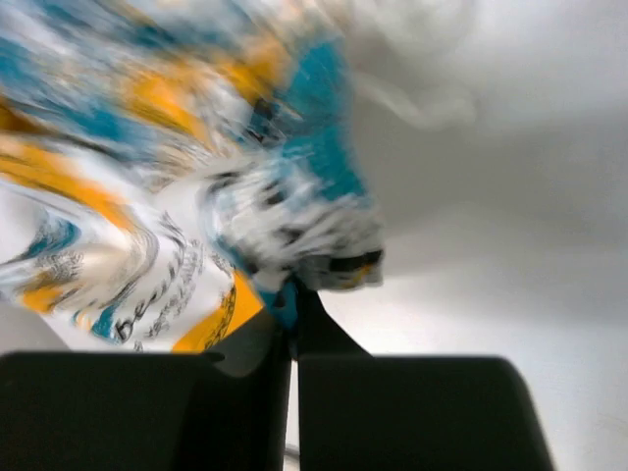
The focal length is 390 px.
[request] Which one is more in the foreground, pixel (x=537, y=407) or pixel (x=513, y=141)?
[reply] pixel (x=513, y=141)
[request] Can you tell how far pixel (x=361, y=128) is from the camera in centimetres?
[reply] about 20.1 centimeters
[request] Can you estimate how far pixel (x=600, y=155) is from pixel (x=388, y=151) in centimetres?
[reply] about 9.2 centimeters
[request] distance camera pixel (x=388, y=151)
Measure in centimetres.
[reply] about 20.1 centimeters
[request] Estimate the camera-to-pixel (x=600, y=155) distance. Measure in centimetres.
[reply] about 15.7 centimeters
